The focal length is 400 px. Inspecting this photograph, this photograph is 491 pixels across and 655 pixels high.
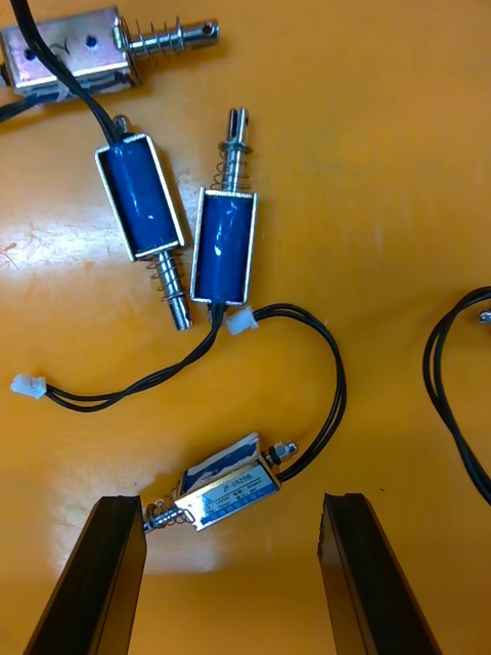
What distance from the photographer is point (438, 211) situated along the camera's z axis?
11.6 cm

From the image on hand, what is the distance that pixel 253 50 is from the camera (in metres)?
0.109

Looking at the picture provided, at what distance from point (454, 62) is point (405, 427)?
10.7 centimetres

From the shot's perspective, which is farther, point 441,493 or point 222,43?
point 441,493

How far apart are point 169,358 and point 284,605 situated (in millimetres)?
100

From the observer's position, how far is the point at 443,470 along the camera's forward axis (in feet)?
0.433

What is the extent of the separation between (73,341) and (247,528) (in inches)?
3.36

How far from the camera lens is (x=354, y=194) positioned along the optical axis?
0.380 feet

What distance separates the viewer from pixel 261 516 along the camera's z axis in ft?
0.446

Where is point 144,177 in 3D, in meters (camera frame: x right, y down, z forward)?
(-0.023, -0.036, 0.103)

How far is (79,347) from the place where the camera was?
124mm

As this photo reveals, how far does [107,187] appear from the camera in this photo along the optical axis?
0.103 m

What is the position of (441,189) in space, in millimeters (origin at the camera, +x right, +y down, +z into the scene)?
(59, -37, 115)

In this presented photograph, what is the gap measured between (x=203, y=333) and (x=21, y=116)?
80 millimetres

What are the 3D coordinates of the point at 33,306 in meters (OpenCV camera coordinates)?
(-0.062, -0.003, 0.122)

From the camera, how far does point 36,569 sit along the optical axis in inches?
5.54

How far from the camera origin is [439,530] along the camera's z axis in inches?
5.36

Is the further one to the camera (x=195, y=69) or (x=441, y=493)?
(x=441, y=493)
